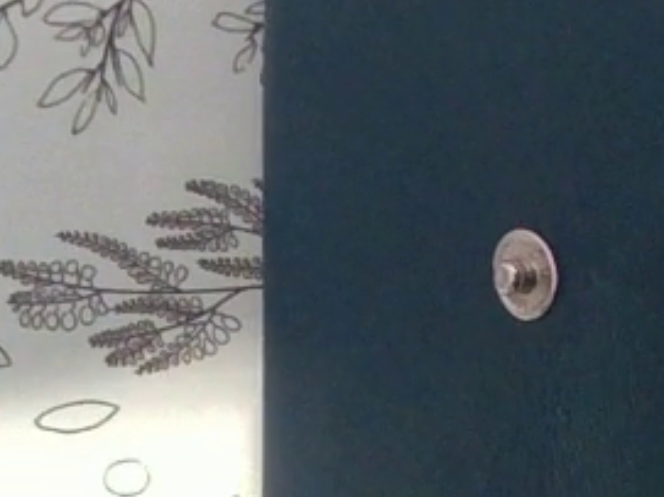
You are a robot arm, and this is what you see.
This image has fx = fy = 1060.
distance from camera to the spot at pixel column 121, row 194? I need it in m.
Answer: 0.15 m
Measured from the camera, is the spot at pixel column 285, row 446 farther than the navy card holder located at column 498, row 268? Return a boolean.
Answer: true
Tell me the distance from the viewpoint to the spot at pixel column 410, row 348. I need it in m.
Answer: 0.12 m
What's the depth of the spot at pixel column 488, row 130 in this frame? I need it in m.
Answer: 0.10 m
